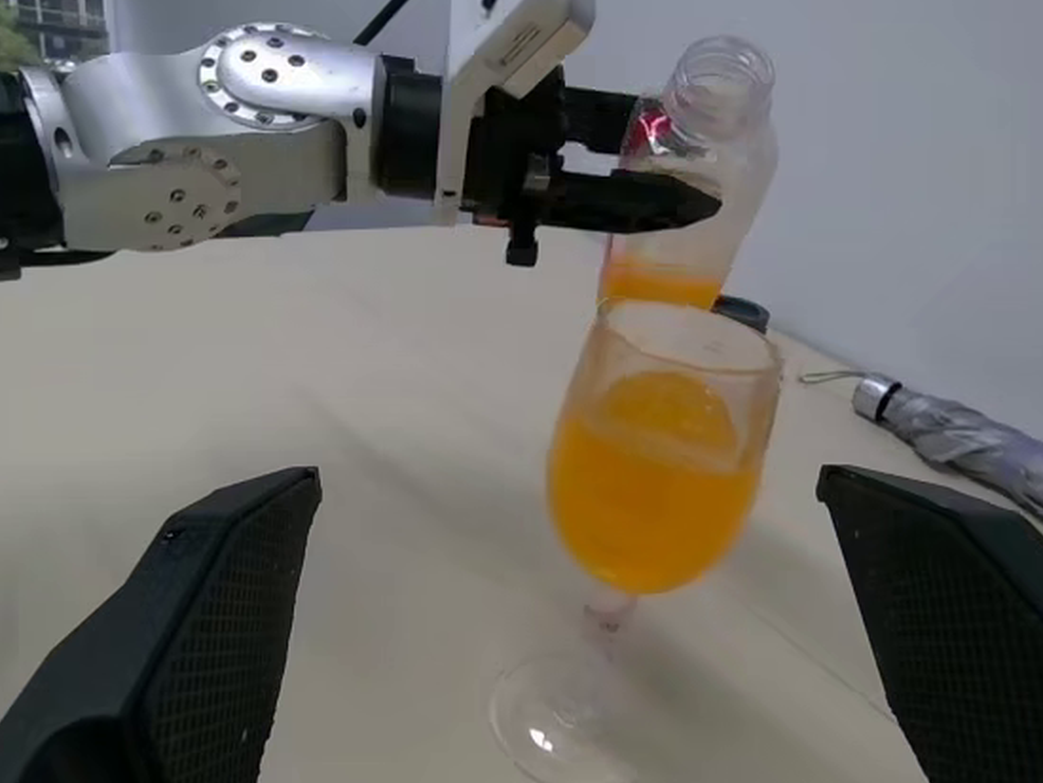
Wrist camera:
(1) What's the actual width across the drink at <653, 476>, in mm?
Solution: 66 mm
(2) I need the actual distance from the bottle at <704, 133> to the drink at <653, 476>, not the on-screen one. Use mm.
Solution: 145 mm
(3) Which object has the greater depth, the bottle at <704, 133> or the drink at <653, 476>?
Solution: The bottle
